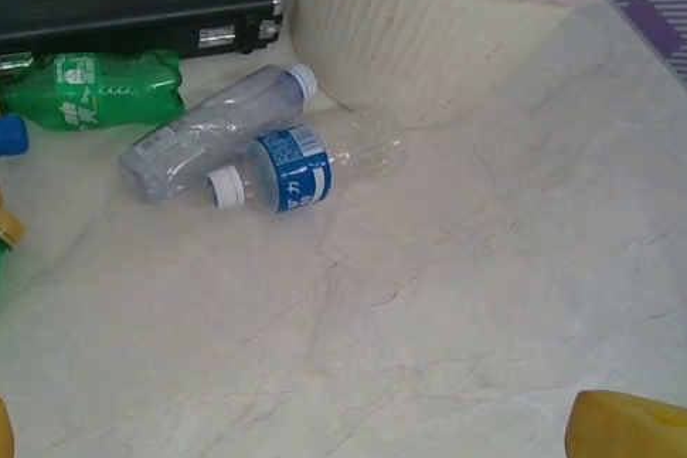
Split the photo with one vertical cut so the blue-labelled bottle at pixel 299,166 and the green bottle at pixel 80,91 land in different parts: is the green bottle at pixel 80,91 in the right or left part?
Answer:
Left.
Drag the label-less bottle at pixel 210,133 horizontally toward the nearest side edge of the frame. Which of its sides is at the front, left or right?
Answer:
Left.
From the camera's view, which of the two is not the rightmost: the blue-labelled bottle at pixel 299,166 or the green bottle at pixel 80,91?
Answer:
The green bottle.
After giving the photo a quarter turn to the right, is the gripper below or above the label-less bottle at pixel 210,133?
Answer:
Below.
